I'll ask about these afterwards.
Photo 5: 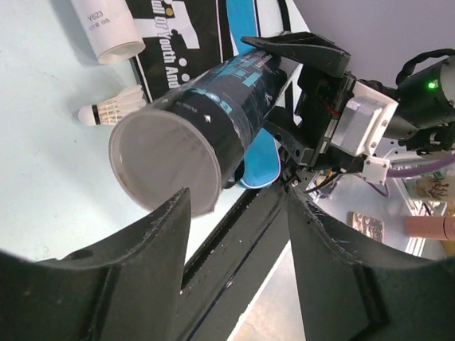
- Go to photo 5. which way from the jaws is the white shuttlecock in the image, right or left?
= left
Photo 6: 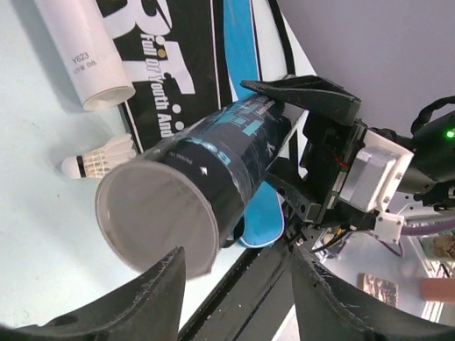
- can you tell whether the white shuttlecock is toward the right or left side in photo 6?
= left
